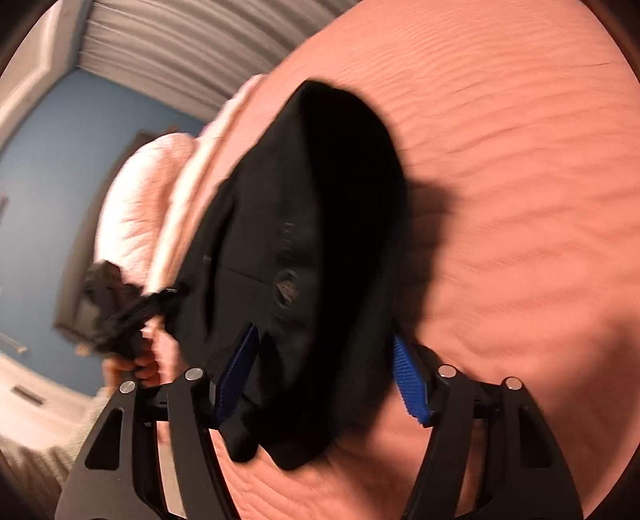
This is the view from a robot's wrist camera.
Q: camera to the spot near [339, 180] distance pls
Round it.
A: Roughly 4 inches from the viewpoint.
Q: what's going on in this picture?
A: a gripper with blue pads is reaching toward a dark piece of clothing on a pink quilted bed, while a hand holds another black gripper device in the background.
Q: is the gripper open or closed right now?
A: it's open
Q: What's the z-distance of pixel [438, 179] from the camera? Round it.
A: Roughly 5 inches.
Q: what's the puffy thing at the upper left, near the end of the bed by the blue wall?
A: it looks like a pink quilted pillow.
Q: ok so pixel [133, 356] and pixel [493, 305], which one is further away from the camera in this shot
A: I think pixel [133, 356].
